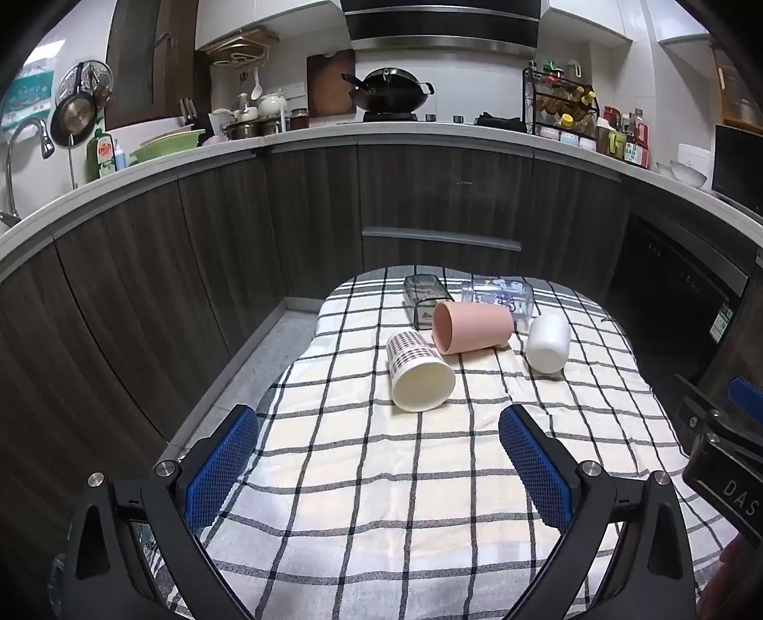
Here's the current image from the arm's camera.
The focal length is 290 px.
**Question:** Which arrow key, left or right, moves a cursor on this image from the white cup near (547, 349) toward the patterned paper cup near (422, 379)?
**Answer:** Left

**Question:** Tracing a straight line with your finger from the patterned paper cup near (422, 379) toward the white cup near (547, 349), do you move right or left?
**Answer:** Right

